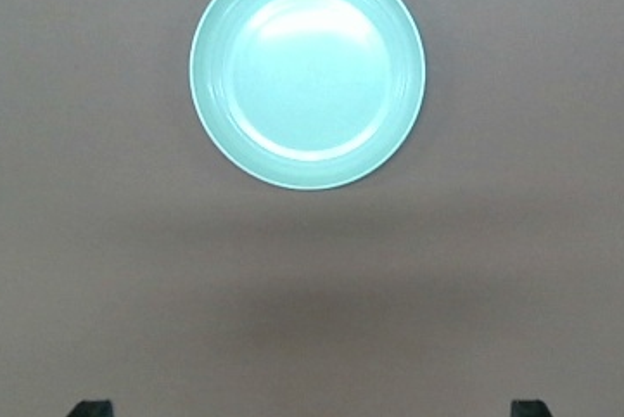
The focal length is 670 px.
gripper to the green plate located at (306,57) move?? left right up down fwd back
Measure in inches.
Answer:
The fingertips need to go 1.3 inches left, 4.5 inches up and 16.8 inches forward.
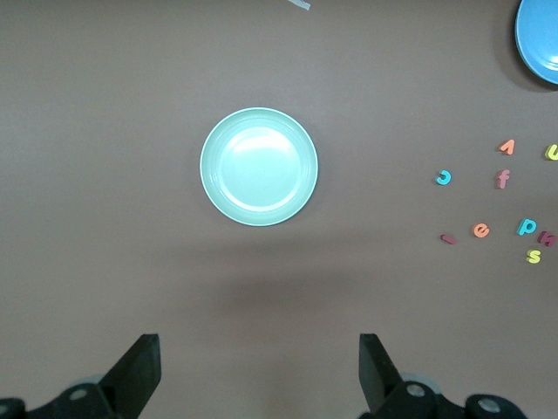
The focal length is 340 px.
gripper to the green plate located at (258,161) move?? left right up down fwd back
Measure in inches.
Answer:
The fingertips need to go 1.2 inches left, 4.5 inches up and 17.0 inches forward.
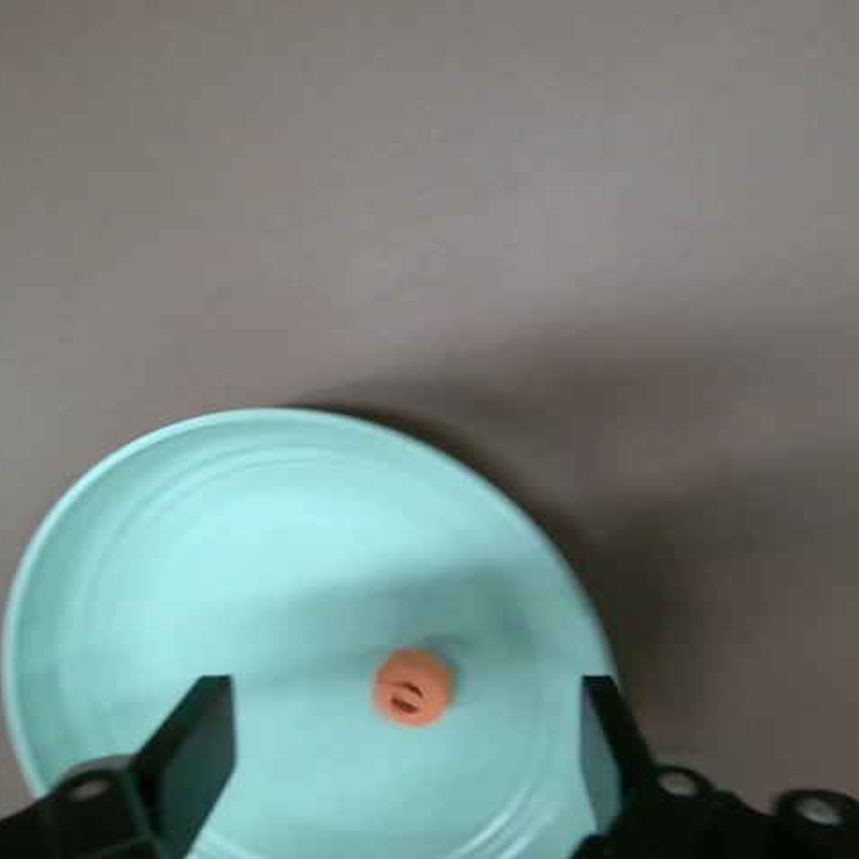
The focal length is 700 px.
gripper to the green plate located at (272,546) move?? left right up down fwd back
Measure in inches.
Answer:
The fingertips need to go 1.9 inches left, 0.8 inches up and 2.5 inches forward.
